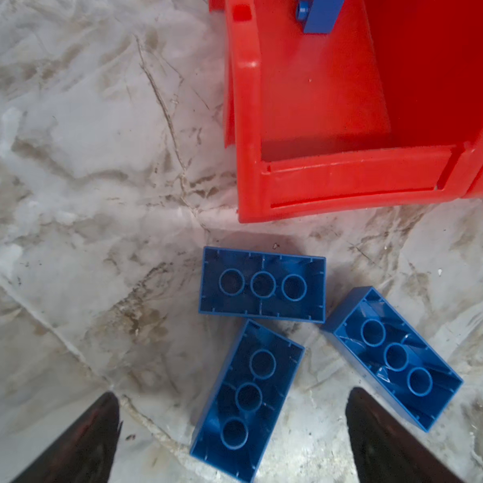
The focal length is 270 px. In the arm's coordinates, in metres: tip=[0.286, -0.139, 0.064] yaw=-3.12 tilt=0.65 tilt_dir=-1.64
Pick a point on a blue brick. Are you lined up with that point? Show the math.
Blue brick: at (254, 284)
Where the gripper would land, going straight down: (223, 380)
Gap right in the picture ≈ 0.016 m
Gap up in the picture ≈ 0.044 m
Picture right, in the arm's axes = (cos(yaw), sin(yaw)) = (cos(-3.12), sin(-3.12)) = (-1.000, -0.022)
Picture up, in the arm's axes = (-sin(yaw), cos(yaw)) = (0.022, -1.000)
Move = gap right × picture right + gap up × picture up = 0.016 × (-1.000, -0.022) + 0.044 × (0.022, -1.000) = (-0.015, -0.044) m
Target = tip + move = (0.286, -0.139) + (-0.015, -0.044) = (0.271, -0.183) m
Length of the move = √((-0.015)² + (-0.044)²) = 0.046 m
Lined up (within 0.02 m)? 0.046 ≥ 0.02, so no
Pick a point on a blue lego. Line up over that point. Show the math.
Blue lego: at (369, 333)
Where the gripper would land, going straight down: (223, 380)
Gap right in the picture ≈ 0.078 m
Gap up in the picture ≈ 0.020 m
Picture right, in the arm's axes = (cos(yaw), sin(yaw)) = (cos(-3.12), sin(-3.12)) = (-1.000, -0.022)
Picture up, in the arm's axes = (-sin(yaw), cos(yaw)) = (0.022, -1.000)
Move = gap right × picture right + gap up × picture up = 0.078 × (-1.000, -0.022) + 0.020 × (0.022, -1.000) = (-0.078, -0.022) m
Target = tip + move = (0.286, -0.139) + (-0.078, -0.022) = (0.208, -0.161) m
Length of the move = √((-0.078)² + (-0.022)²) = 0.081 m
Lined up already (within 0.02 m)? 0.081 ≥ 0.02, so no
